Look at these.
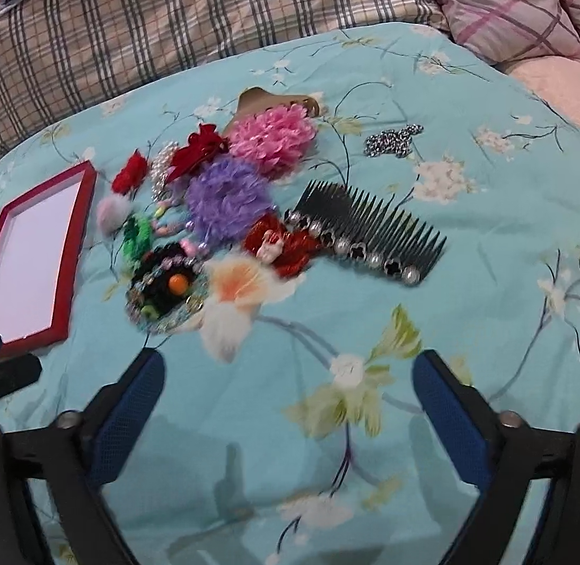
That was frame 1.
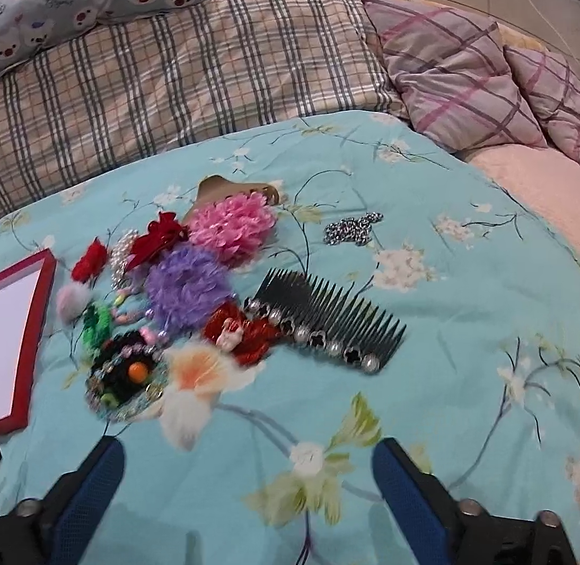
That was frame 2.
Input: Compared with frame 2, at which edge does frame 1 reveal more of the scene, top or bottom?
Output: bottom
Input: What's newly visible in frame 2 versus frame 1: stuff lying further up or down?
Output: up
